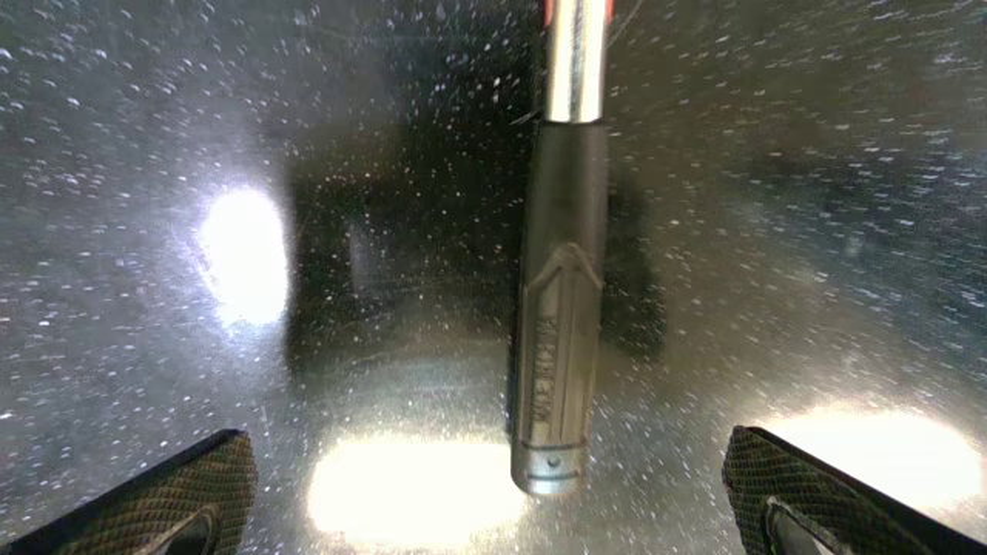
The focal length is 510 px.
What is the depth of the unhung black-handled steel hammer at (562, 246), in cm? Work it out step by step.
Physical size ≈ 1.5 cm
Edges: (524, 243), (604, 250)
Size in pixels = √((604 - 524)² + (250 - 243)²) = 80 px
Depth = focal length × physical size / size in pixels = 510 × 1.5 / 80 = 9.6 cm
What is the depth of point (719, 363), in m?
0.113
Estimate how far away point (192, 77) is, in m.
0.088
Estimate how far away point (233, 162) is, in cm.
9.4
